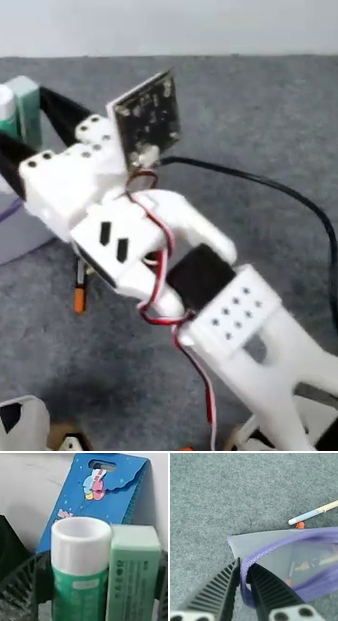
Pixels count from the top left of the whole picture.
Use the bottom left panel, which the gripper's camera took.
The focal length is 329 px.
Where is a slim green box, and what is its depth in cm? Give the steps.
Pixel: (130, 597)
Edges: (107, 596), (154, 600)
Size in the image = √((154 − 107)² + (600 − 596)²) = 47 px
Physical size ≈ 1.7 cm
Depth = focal length × physical size ÷ size in the image = 329 × 1.7 ÷ 47 = 11.9 cm
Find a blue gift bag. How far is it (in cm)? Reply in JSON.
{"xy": [94, 495], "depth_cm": 59.7}
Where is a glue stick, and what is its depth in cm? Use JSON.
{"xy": [79, 603], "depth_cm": 11.5}
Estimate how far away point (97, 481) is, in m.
0.603
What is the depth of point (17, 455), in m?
0.949
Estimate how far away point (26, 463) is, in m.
0.926
